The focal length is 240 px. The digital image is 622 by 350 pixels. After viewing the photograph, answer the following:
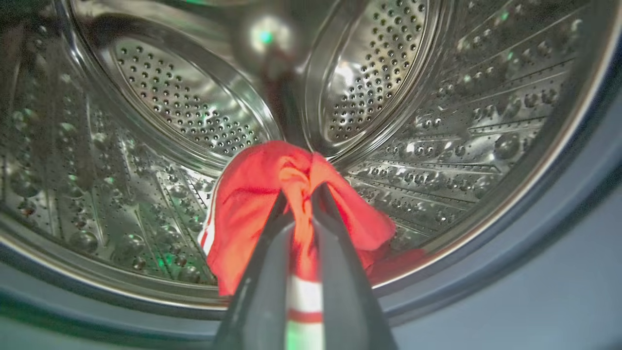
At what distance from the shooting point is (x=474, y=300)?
0.155m

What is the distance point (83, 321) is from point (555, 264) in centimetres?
27.3

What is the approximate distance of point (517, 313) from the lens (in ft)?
0.438

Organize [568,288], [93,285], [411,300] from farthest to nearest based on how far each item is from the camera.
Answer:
[411,300], [93,285], [568,288]

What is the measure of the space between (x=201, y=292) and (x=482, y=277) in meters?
0.213

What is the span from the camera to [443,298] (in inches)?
6.71

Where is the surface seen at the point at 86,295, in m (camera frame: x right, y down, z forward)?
(-0.138, 0.079, 0.142)

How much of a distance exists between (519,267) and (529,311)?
24mm

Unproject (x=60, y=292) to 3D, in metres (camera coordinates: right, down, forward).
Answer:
(-0.143, 0.071, 0.129)

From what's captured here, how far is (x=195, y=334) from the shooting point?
0.586 ft

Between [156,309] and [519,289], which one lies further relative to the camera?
[156,309]

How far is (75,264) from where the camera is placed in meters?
0.144

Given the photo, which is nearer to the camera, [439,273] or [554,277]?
[554,277]

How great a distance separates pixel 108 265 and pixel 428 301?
0.770 ft

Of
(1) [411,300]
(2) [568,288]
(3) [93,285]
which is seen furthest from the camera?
(1) [411,300]

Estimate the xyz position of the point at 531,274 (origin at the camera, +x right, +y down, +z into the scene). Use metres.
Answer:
(0.131, 0.062, 0.135)

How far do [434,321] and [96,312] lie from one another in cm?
22.5

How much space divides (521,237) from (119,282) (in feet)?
0.891

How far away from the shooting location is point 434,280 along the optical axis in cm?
18.3

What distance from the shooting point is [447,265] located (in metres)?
0.181

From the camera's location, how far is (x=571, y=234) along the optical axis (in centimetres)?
12.2

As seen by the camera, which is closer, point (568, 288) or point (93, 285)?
point (568, 288)

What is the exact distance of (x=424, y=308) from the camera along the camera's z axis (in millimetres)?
177
